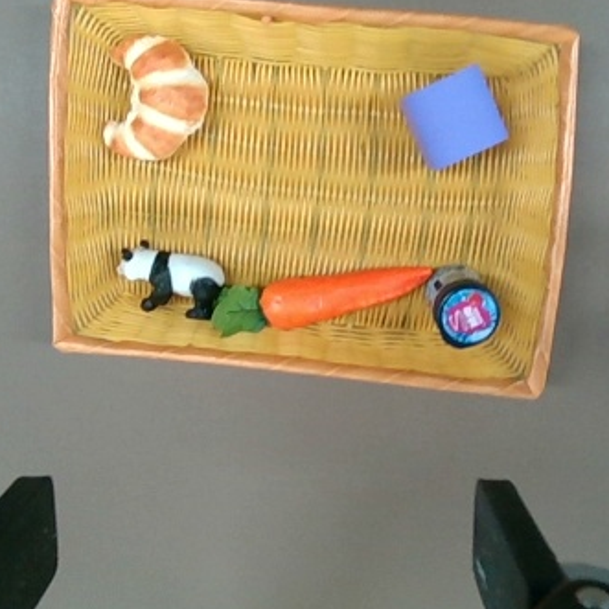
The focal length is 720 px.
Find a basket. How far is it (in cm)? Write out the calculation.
Pixel: (300, 179)
Edges: (51, 170), (568, 213)
Apparent span = √((568 − 51)² + (213 − 170)²) = 519 px
Actual span ≈ 39.9 cm
Distance = focal length × actual span ÷ apparent span = 720 × 39.9 ÷ 519 = 55.4 cm
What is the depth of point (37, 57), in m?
0.60
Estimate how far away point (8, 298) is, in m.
0.63
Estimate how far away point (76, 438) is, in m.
0.65
